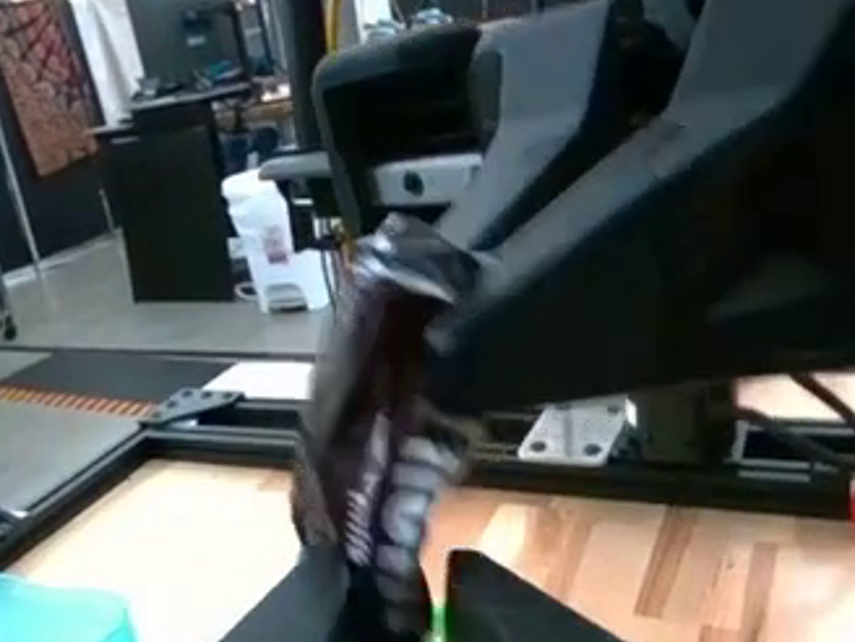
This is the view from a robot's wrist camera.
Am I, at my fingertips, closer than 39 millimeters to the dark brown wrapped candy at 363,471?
Yes

